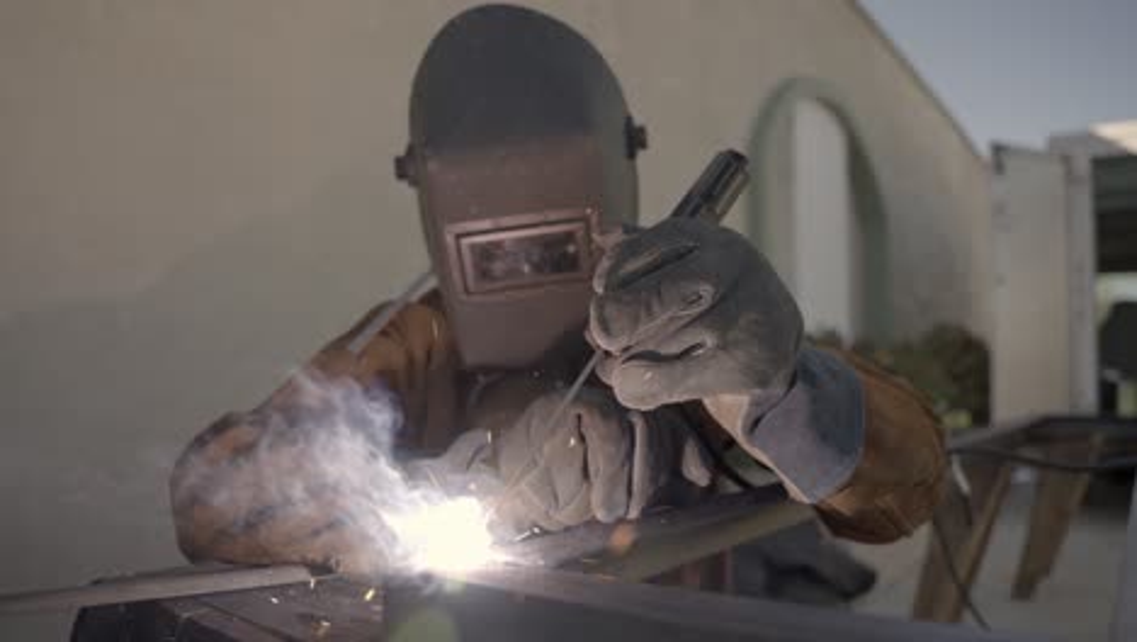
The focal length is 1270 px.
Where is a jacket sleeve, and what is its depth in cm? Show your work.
Pixel: (295, 453)
Opposite edges: (195, 560), (440, 314)
Size in pixels = √((440 - 195)² + (560 - 314)²) = 347 px
Actual size ≈ 33.6 cm
Distance = focal length × actual size / size in pixels = 1270 × 33.6 / 347 = 123.0 cm
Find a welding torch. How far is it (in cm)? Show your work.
Pixel: (688, 207)
Opposite edges: (494, 509), (742, 154)
Size in pixels = √((742 - 494)² + (509 - 154)²) = 433 px
Actual size ≈ 41.9 cm
Distance = focal length × actual size / size in pixels = 1270 × 41.9 / 433 = 122.9 cm
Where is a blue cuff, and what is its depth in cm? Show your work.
Pixel: (810, 426)
Opposite edges: (793, 494), (827, 353)
Size in pixels = √((827 - 793)² + (494 - 353)²) = 145 px
Actual size ≈ 12.9 cm
Distance = focal length × actual size / size in pixels = 1270 × 12.9 / 145 = 113.0 cm
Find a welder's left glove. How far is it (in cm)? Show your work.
Pixel: (725, 351)
Opposite edges: (611, 246), (856, 465)
Size in pixels = √((856 - 611)² + (465 - 246)²) = 329 px
Actual size ≈ 27.0 cm
Distance = focal length × actual size / size in pixels = 1270 × 27.0 / 329 = 104.2 cm
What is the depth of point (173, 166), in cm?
175.6
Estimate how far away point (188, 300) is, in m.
1.788
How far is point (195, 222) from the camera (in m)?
1.787
